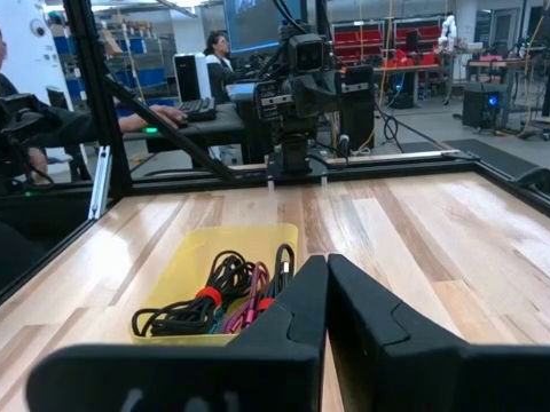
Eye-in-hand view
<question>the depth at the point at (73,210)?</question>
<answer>32.1 in</answer>
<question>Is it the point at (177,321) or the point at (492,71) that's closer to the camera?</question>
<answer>the point at (177,321)</answer>
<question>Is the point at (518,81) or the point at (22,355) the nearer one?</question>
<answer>the point at (22,355)</answer>
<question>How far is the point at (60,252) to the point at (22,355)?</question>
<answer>9.7 in</answer>
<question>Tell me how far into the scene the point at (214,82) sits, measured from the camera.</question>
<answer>72.7 in</answer>
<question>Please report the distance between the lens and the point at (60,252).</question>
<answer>23.5 in</answer>
